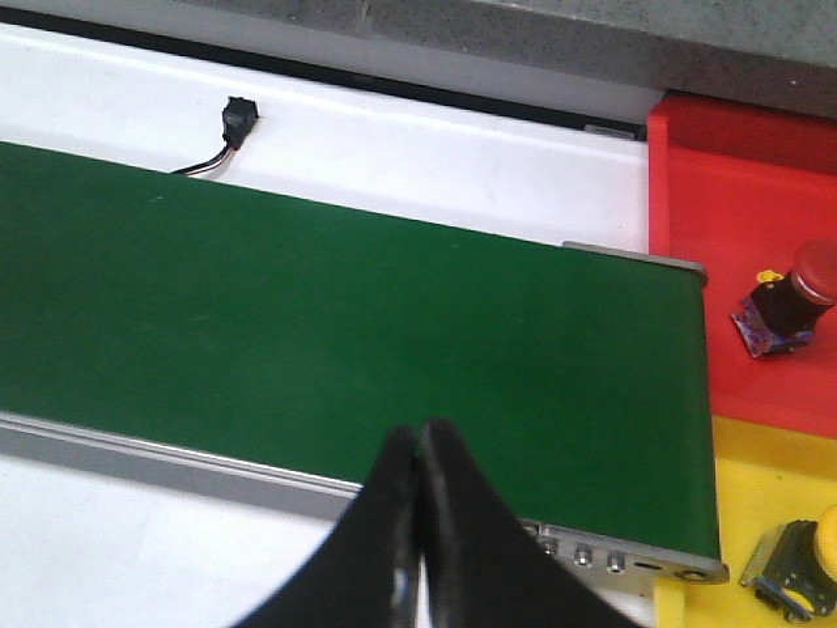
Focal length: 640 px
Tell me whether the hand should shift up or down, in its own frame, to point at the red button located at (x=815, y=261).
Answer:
down
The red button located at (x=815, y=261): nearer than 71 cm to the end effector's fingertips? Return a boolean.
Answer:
true
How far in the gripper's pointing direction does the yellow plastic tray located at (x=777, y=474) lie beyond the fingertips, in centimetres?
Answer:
21 cm
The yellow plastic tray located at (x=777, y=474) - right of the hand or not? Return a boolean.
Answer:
true
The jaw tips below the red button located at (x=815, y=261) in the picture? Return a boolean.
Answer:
true
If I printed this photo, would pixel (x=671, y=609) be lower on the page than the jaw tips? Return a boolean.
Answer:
true
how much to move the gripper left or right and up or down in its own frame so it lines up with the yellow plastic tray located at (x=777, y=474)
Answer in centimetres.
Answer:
right: 20 cm, then down: 15 cm
